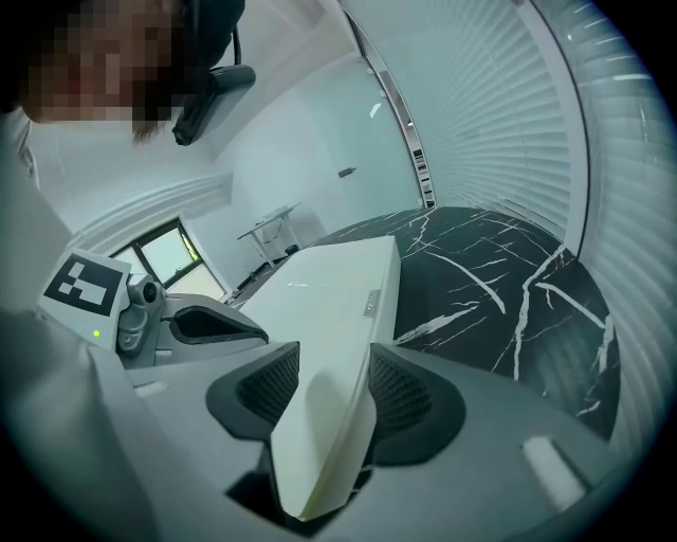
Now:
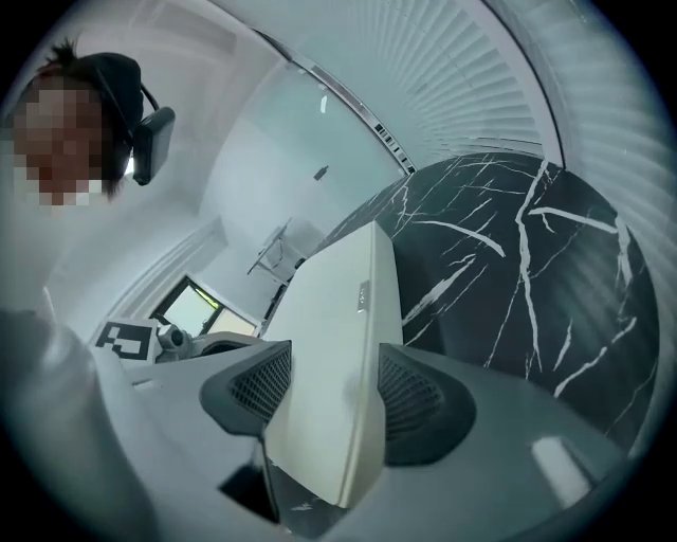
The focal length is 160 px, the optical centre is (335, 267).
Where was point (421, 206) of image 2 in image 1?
[438, 240]
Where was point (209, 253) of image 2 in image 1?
[209, 205]
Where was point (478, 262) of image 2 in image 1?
[480, 310]
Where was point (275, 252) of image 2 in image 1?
[272, 229]
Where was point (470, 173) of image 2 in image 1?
[492, 228]
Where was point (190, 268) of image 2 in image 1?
[185, 212]
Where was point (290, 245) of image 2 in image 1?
[289, 227]
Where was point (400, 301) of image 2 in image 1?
[395, 321]
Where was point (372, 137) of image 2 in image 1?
[407, 158]
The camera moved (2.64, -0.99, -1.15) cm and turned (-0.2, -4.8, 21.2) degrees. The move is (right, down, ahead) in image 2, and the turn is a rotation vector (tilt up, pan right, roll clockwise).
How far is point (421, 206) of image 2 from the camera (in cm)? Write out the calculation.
In image 1: (438, 240)
Lens distortion: too large to triangulate
Estimated depth ≈ 27.9 cm
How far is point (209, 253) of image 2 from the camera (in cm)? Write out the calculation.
In image 1: (209, 205)
Lens distortion: too large to triangulate
Estimated depth ≈ 255.9 cm
